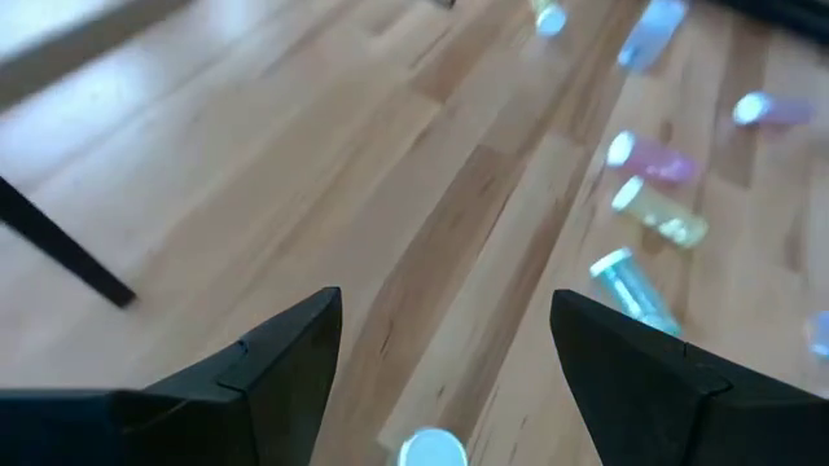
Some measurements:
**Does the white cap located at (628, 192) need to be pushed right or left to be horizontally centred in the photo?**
Left.

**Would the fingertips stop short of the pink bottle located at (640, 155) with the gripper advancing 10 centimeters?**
Yes.

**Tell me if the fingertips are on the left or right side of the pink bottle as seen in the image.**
Left.

